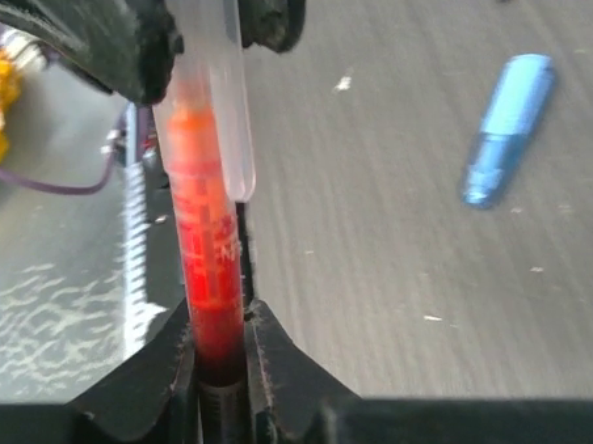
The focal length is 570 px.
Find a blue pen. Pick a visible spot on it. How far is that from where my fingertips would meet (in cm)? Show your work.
Where the fingertips would meet: at (221, 310), depth ≈ 14.9 cm
Blue pen: at (528, 77), depth ≈ 30.1 cm
Ahead = object depth - fingertip depth = 30.1 - 14.9 = 15.2 cm
Right of the fingertips ≈ 16.1 cm
Down from the fingertips ≈ -10.6 cm
Distance = sqrt(ahead^2 + right^2 + down^2) = sqrt(15.2^2 + 16.1^2 + (-10.6)^2) = 24.5 cm
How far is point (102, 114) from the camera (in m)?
0.642
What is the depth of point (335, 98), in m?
0.411
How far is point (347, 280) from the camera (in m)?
0.350
